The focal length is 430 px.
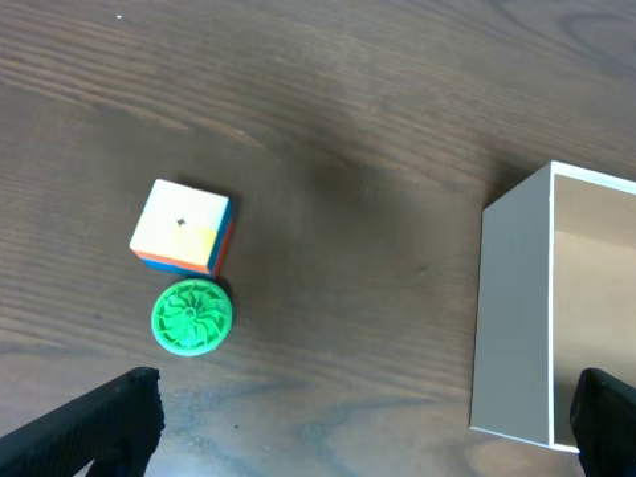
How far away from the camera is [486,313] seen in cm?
33.3

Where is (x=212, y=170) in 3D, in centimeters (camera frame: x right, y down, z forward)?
(-8.4, -5.5, 35.8)

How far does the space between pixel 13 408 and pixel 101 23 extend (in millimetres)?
307

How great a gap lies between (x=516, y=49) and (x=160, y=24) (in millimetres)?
356

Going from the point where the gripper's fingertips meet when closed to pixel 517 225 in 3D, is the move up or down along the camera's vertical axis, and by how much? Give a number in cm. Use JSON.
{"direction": "up", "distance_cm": 4.3}

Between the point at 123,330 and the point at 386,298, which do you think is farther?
the point at 386,298

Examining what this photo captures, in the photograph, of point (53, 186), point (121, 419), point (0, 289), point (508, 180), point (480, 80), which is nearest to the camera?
point (121, 419)

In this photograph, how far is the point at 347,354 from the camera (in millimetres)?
328

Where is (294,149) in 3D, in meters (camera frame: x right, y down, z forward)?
(-0.019, -0.077, 0.374)

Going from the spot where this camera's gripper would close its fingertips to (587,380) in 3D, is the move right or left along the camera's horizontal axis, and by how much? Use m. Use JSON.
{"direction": "right", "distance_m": 0.049}

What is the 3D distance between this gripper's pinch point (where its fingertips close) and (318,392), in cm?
23.7

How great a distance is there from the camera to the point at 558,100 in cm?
43.2

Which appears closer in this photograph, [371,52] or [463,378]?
[463,378]

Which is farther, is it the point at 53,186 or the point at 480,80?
the point at 480,80

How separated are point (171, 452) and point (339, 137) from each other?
27.5cm

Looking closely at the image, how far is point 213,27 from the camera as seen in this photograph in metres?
0.400

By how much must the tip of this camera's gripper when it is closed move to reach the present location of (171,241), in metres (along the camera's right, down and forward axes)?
(-0.102, -0.032, 0.191)

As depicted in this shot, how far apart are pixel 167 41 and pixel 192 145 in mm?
103

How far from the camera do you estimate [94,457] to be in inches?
3.18

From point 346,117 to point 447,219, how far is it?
12.9cm

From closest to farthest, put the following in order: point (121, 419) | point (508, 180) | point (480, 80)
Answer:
point (121, 419) < point (508, 180) < point (480, 80)

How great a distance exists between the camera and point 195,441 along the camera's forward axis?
0.299m

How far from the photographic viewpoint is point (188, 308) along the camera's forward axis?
0.298 m

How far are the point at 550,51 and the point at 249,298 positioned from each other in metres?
0.417

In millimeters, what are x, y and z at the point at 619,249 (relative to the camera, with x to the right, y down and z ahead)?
(290, 11, 385)

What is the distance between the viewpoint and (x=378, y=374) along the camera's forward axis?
0.327m

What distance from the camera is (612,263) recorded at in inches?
14.99
